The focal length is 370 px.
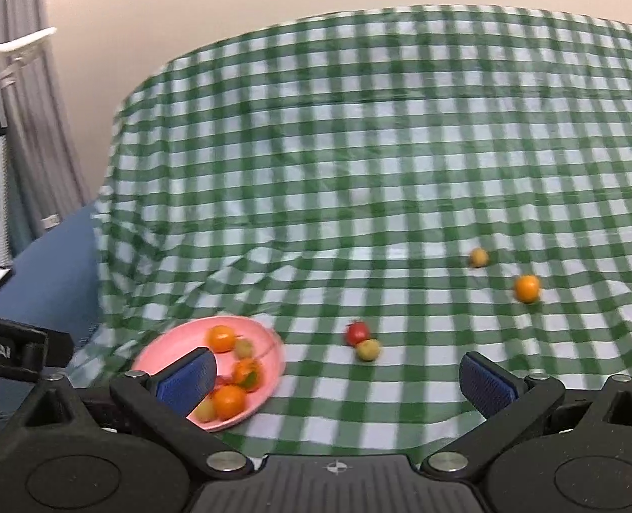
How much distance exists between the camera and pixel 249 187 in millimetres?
722

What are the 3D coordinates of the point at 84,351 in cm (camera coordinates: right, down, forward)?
(-34.9, 13.9, 47.2)

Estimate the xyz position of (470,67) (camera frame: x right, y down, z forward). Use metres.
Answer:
(0.303, -0.382, 0.633)

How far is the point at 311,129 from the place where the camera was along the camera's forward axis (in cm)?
70.1

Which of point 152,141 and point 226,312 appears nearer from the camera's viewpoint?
point 226,312

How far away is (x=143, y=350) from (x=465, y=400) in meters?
0.43

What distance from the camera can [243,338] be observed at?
468 millimetres

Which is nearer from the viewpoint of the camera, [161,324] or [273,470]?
[273,470]

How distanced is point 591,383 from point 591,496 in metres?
0.39

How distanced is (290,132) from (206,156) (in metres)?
0.18

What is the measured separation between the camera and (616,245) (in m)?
0.47

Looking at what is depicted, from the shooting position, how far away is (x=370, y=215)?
0.67 m

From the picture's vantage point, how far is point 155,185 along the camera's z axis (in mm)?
705

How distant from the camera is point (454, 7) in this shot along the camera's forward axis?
0.62 meters

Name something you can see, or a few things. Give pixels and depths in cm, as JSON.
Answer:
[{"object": "pink plate", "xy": [161, 350], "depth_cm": 47.3}]

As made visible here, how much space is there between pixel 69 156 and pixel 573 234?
1.35 m

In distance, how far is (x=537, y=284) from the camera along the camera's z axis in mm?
455

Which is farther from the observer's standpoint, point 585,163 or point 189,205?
point 189,205
